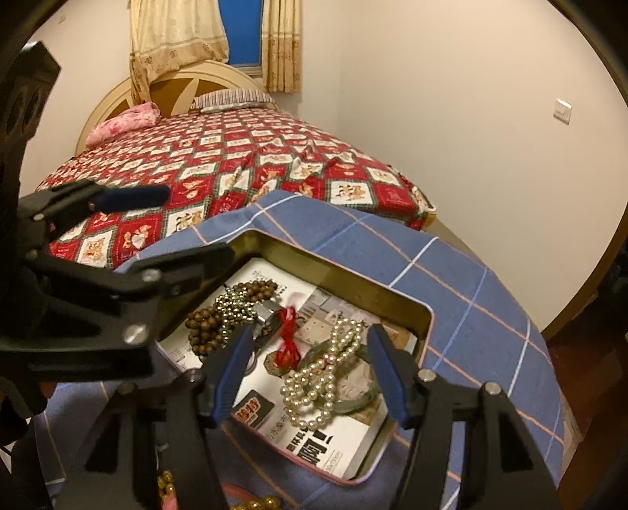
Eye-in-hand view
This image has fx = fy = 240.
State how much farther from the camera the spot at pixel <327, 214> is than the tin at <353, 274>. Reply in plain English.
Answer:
The depth gap between the tin at <353, 274> and the farther spot at pixel <327, 214> is 11.5 cm.
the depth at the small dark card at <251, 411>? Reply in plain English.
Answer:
From where the picture was taken, the small dark card at <251, 411> is about 15.3 cm away.
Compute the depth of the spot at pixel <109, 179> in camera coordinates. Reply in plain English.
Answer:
The estimated depth of the spot at pixel <109, 179> from the camera is 50.9 cm.
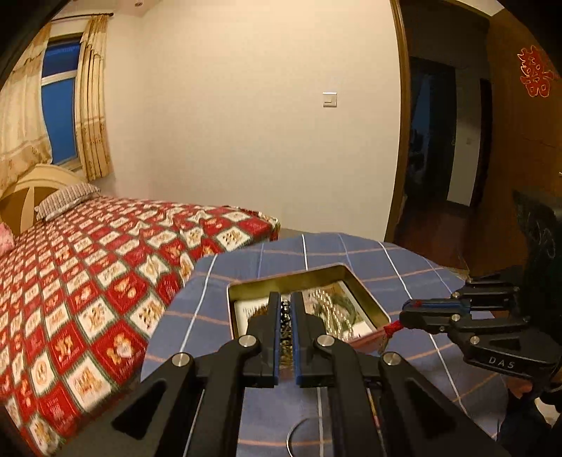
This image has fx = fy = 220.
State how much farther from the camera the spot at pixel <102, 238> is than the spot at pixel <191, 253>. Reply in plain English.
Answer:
The depth gap between the spot at pixel <191, 253> and the farther spot at pixel <102, 238> is 11.5 cm.
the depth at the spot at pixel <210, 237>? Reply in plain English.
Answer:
From where the picture was taken, the spot at pixel <210, 237> is about 52.6 cm away.
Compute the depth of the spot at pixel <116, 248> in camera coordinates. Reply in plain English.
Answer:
The estimated depth of the spot at pixel <116, 248> from the camera is 50.6 cm.
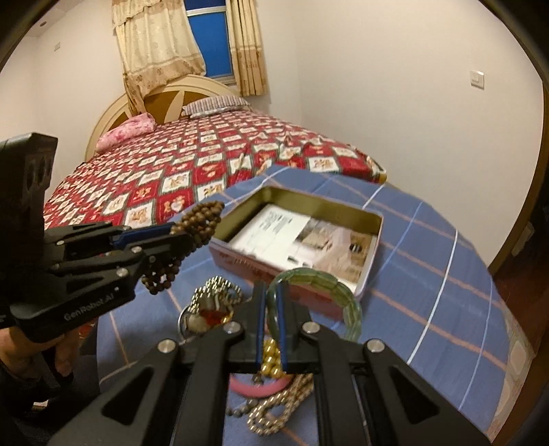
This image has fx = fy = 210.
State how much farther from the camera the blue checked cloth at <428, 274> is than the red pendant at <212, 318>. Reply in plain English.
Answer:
The depth gap between the red pendant at <212, 318> and the farther blue checked cloth at <428, 274> is 3.4 cm.
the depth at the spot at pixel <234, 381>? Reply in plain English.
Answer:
From where the picture was taken, the spot at pixel <234, 381> is about 14.3 cm away.
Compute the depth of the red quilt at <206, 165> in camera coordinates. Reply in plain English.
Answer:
The estimated depth of the red quilt at <206, 165> from the camera is 53.4 cm.
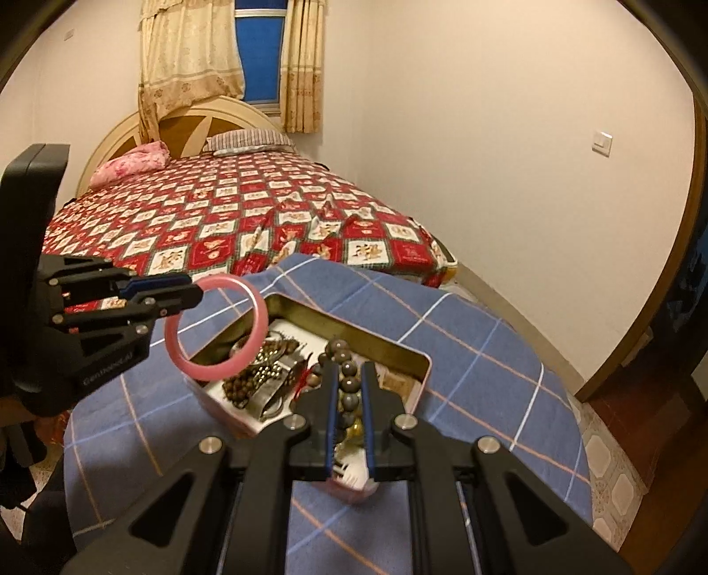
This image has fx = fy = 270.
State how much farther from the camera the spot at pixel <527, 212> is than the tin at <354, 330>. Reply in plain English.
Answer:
The depth gap between the tin at <354, 330> and the farther spot at pixel <527, 212> is 71.8 cm.
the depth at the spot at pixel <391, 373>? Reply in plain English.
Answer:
From where the picture was taken, the spot at pixel <391, 373> is about 28.5 cm away.
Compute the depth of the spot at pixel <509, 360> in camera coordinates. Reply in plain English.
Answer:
The estimated depth of the spot at pixel <509, 360> from the camera is 29.7 cm.
